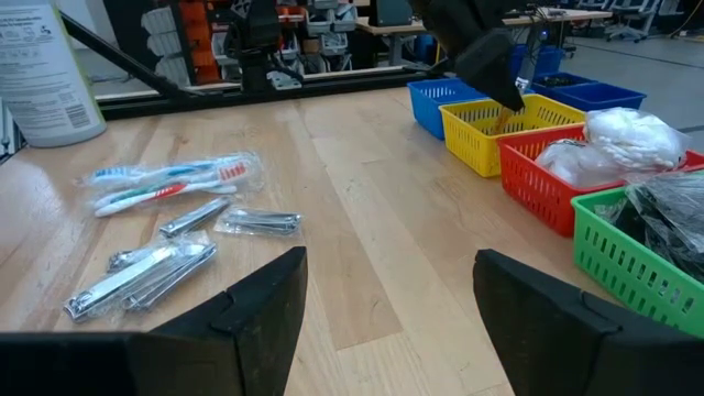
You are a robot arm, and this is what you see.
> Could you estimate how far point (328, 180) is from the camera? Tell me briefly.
Somewhere near 409 millimeters.
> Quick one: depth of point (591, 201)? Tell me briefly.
Estimated at 264 millimeters.
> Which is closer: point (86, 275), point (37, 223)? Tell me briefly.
Point (86, 275).
